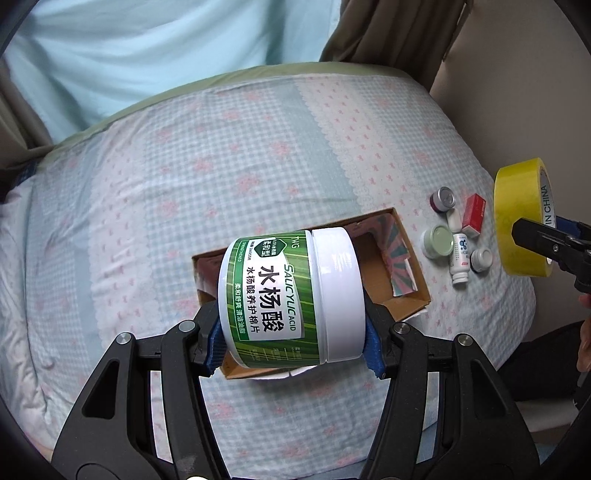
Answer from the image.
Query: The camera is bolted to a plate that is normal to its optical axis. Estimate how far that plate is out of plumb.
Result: approximately 73 degrees
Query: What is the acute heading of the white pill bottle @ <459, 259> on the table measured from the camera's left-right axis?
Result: approximately 87 degrees
